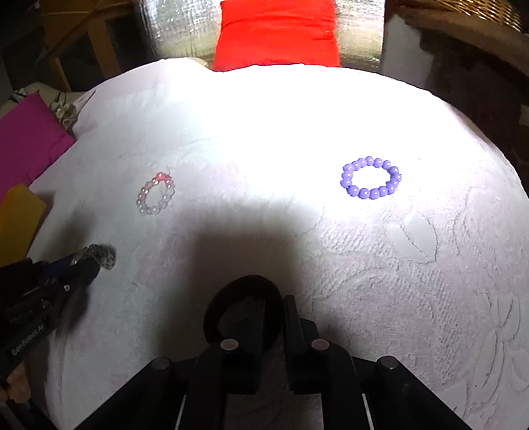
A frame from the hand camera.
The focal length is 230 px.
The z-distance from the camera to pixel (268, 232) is 6.2 inches.
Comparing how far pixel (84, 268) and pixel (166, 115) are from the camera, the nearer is pixel (84, 268).
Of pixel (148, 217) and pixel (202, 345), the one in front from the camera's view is pixel (202, 345).
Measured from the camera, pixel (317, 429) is 3.0 inches away.
